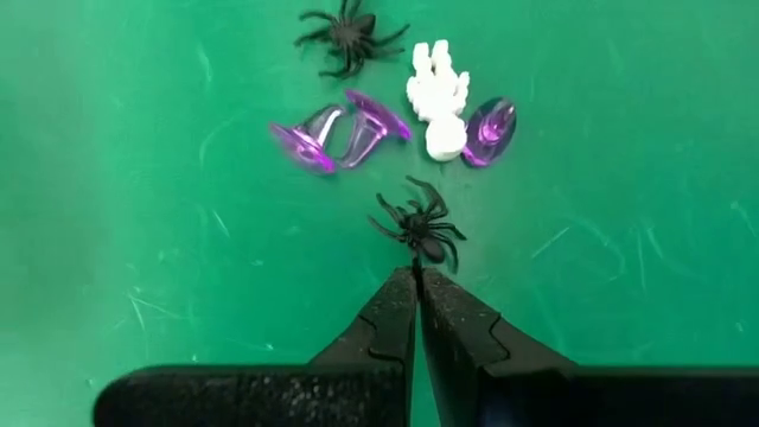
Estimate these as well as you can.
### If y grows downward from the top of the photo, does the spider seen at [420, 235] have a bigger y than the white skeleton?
yes

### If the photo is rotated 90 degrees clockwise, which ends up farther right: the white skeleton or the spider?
the white skeleton

